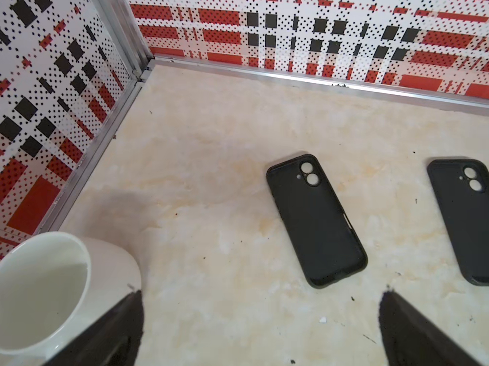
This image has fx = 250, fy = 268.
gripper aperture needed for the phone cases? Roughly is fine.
8 centimetres
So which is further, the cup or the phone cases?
the phone cases
